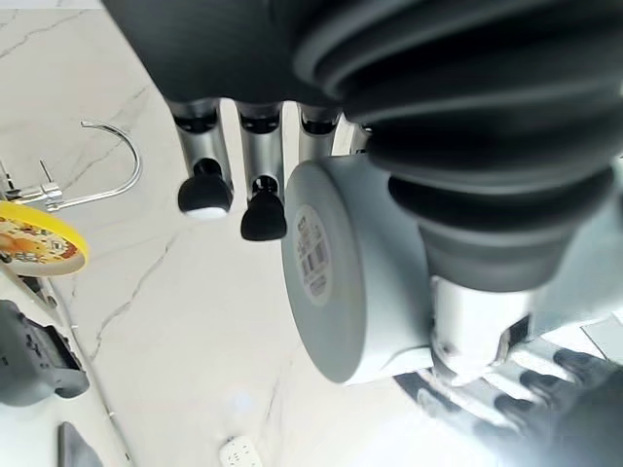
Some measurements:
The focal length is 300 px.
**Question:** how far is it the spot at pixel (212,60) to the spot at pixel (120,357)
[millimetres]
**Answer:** Roughly 718 mm.

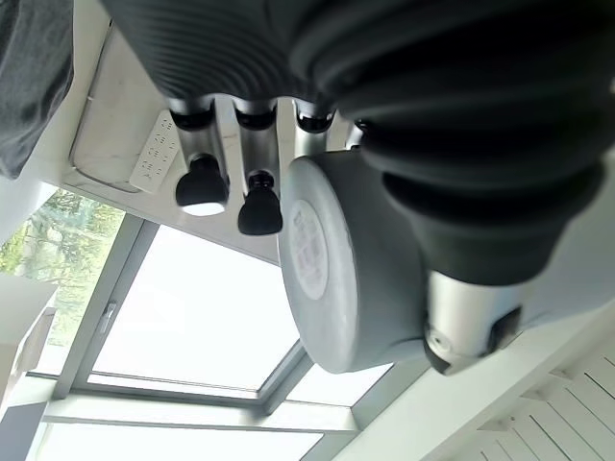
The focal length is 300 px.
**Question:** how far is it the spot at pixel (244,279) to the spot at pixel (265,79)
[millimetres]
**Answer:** Roughly 1455 mm.

